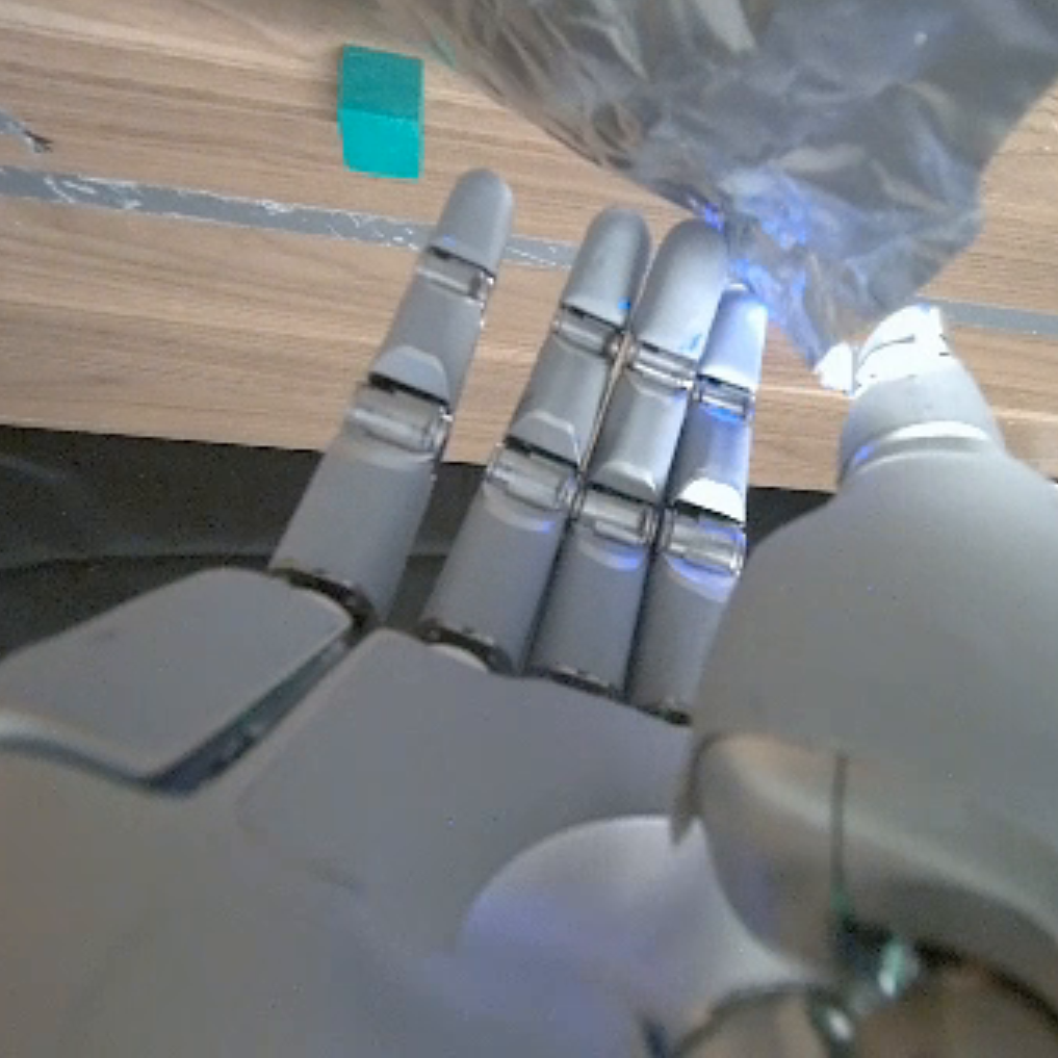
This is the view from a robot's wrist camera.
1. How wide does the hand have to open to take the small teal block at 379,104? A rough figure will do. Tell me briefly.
About 1 in.
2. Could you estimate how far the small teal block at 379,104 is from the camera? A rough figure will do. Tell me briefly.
Around 9 in.
